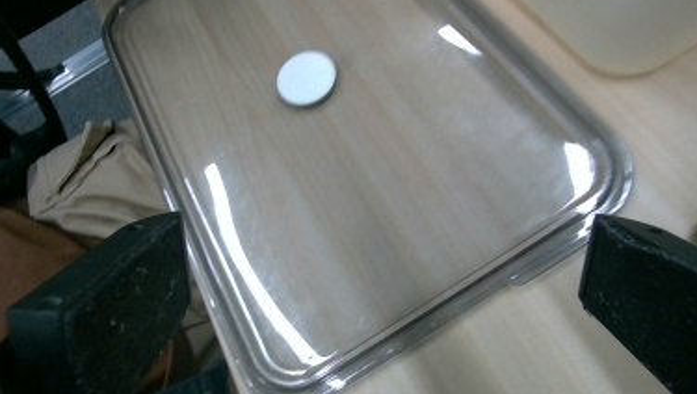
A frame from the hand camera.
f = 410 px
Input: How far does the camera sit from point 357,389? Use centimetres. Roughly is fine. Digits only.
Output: 18
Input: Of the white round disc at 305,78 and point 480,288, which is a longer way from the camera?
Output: white round disc at 305,78
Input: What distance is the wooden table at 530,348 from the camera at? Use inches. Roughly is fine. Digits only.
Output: 7
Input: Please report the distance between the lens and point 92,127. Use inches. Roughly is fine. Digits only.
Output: 11
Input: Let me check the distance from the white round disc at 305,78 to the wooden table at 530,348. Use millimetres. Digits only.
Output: 178
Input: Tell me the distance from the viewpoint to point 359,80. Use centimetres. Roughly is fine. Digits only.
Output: 23
